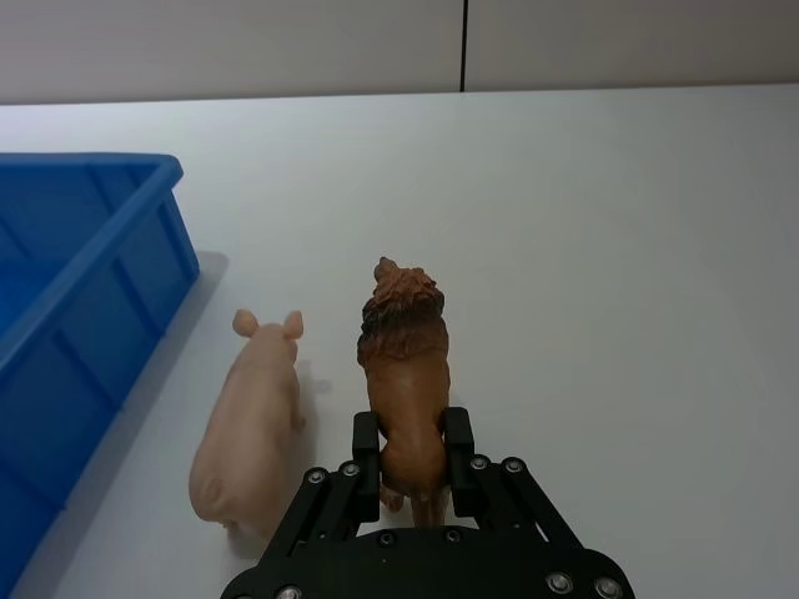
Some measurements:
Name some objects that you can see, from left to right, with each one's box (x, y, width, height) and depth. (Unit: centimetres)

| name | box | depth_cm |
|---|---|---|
| blue plastic bin | [0, 153, 199, 444] | 21.1 |
| pink pig figurine | [189, 309, 116, 230] | 16.0 |

